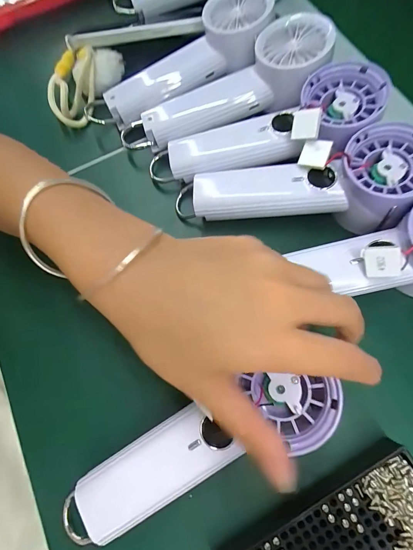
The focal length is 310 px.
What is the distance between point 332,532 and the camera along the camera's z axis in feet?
0.612

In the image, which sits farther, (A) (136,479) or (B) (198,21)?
(B) (198,21)

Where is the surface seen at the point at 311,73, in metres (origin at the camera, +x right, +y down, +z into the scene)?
(0.082, -0.157, 0.239)

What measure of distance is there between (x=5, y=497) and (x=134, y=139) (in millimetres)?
338

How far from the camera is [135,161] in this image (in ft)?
0.946

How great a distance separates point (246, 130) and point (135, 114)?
102mm

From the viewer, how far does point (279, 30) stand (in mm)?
258

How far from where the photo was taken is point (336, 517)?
0.189 meters

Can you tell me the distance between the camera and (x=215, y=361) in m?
0.142

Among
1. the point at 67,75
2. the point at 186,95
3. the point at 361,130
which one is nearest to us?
the point at 361,130

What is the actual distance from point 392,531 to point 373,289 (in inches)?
5.80

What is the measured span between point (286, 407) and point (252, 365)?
0.057 metres

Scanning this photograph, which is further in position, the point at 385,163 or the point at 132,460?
the point at 385,163

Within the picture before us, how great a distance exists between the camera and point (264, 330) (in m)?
0.140

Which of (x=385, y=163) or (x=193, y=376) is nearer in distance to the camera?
(x=193, y=376)

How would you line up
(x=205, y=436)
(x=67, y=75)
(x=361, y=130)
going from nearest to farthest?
(x=205, y=436)
(x=361, y=130)
(x=67, y=75)

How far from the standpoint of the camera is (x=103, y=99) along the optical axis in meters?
0.286

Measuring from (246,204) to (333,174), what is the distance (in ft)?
0.220

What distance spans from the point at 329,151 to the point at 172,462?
236 millimetres

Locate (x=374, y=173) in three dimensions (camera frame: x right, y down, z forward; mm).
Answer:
(124, -75, 227)

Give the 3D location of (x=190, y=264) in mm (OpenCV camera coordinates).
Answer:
(-8, -5, 158)

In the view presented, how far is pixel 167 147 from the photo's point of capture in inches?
10.84

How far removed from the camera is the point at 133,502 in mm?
186
